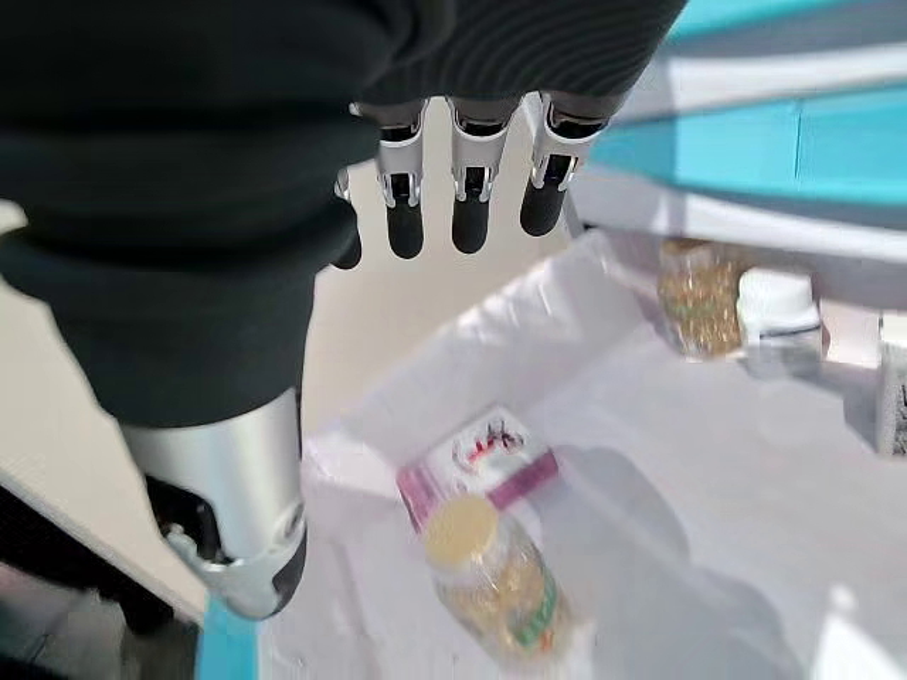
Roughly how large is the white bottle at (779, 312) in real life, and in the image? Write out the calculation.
Physical span: about 6.9 cm
Opposite edges: (779, 271), (779, 376)
Span in pixels = 376 - 271 = 105 px
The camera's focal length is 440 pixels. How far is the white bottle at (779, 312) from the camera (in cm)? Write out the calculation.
Distance from the camera = focal length * physical span / span in pixels = 440 * 6.9 / 105 = 28.9 cm
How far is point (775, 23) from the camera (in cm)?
17.2
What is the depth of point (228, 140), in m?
0.043
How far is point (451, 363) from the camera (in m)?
0.339
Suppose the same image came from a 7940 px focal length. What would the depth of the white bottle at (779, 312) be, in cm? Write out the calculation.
Distance from the camera = focal length * physical span / span in pixels = 7940 * 6.9 / 105 = 521.8 cm
